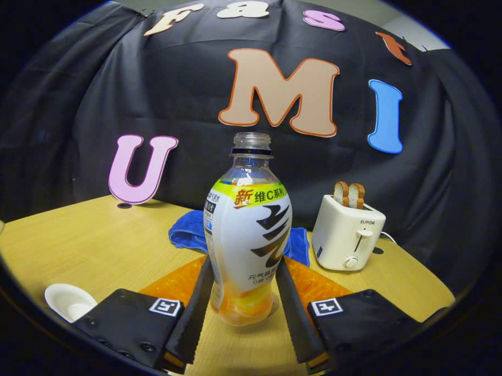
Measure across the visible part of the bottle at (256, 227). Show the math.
True size ≈ 4.9 cm
Opposite edges: (205, 231), (290, 225)
Size in pixels = √((290 − 205)² + (231 − 225)²) = 85 px
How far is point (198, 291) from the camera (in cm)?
8.0
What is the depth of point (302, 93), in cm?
44.0
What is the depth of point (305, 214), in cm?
51.7
